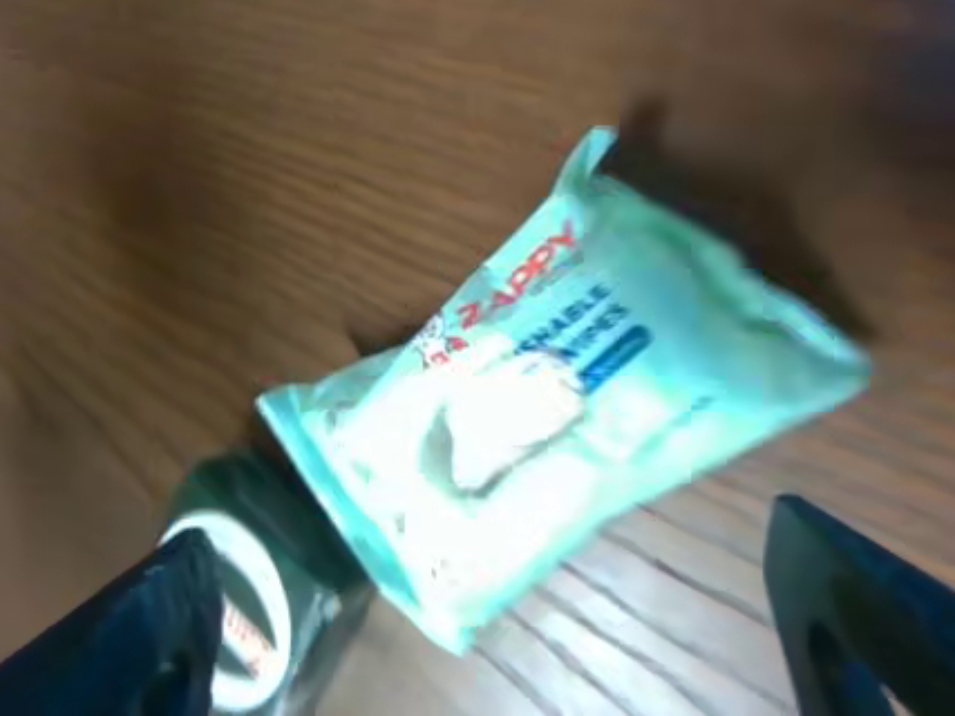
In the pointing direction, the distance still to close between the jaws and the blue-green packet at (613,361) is 0.058 meters.
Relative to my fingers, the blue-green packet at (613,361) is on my right.
